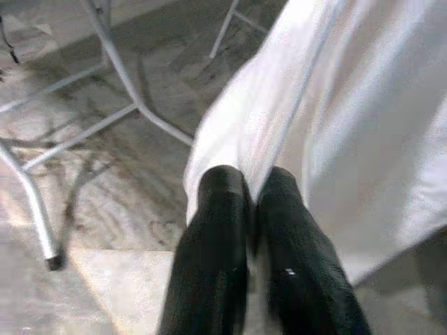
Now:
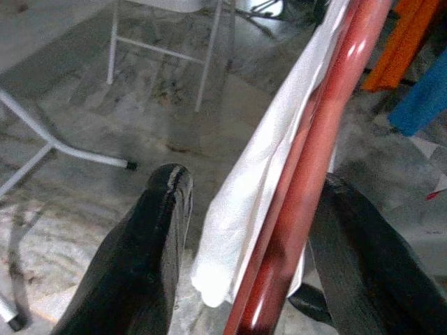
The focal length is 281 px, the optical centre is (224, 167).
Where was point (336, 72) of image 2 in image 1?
moved
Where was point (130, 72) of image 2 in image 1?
[234, 51]
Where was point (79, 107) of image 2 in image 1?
[175, 73]
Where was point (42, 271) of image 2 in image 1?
[90, 223]
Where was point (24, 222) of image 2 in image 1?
[91, 170]
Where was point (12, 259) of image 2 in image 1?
[70, 201]
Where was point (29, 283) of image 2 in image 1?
[76, 229]
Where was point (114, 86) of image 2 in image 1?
[215, 62]
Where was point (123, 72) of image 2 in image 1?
[229, 49]
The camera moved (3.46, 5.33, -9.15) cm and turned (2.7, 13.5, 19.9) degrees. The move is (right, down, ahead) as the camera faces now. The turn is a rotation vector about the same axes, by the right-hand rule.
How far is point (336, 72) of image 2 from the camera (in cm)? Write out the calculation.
Same point in image 1: it moved, so can't triangulate
Depth ≈ 8.3 cm
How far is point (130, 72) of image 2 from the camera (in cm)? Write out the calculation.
Same point in image 1: (234, 51)
Lens distortion: small
Corrected for the turn = (234, 51) rotated by (-2.7, -13.5, -19.9) degrees = (130, 77)
Parallax in y = 77 − 72 = 5 px, too small to triangulate
Depth ≈ 126.1 cm
